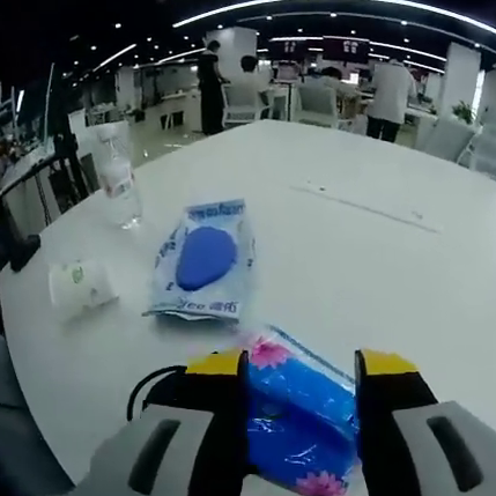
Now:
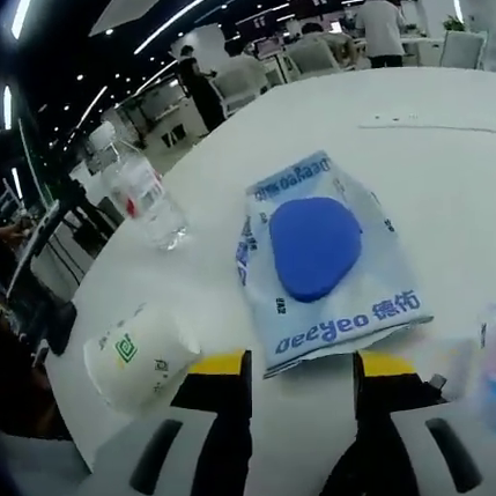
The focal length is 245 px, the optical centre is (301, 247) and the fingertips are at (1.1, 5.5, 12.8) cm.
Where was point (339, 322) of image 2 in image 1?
[190, 303]
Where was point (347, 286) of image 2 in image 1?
[207, 288]
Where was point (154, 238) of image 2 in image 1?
[115, 217]
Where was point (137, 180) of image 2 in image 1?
[119, 174]
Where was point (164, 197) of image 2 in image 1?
[132, 191]
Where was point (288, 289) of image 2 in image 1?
[177, 278]
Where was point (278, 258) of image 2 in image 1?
[181, 259]
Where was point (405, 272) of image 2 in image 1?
[243, 292]
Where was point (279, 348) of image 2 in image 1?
[156, 305]
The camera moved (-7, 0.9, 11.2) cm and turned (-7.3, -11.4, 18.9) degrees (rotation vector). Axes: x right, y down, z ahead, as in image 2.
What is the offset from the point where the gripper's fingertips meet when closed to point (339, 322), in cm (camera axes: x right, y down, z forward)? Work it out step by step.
Match in image 1: (190, 303)
Lens distortion: too large to triangulate
Depth ~ 13.9 cm
Right of the camera ~ 2.2 cm
Down from the camera ~ 4.4 cm
From the fingertips = (right, down, depth) - fingertips = (2.2, 4.4, 13.9) - (1.1, 5.5, 12.8) = (1.1, -1.1, 1.1) cm
Between the fingers? maybe
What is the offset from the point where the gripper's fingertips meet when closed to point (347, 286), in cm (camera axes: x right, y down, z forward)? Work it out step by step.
Match in image 1: (207, 288)
Lens distortion: too large to triangulate
Depth ~ 16.8 cm
Right of the camera = (x - centre x) * depth / focal length = (347 - 301) * 16.8 / 245 = 3.2 cm
Down from the camera = (y - centre y) * depth / focal length = (286 - 247) * 16.8 / 245 = 2.7 cm
From the fingertips = (right, down, depth) - fingertips = (3.2, 2.7, 16.8) - (1.1, 5.5, 12.8) = (2.1, -2.8, 4.0) cm
Between the fingers? no
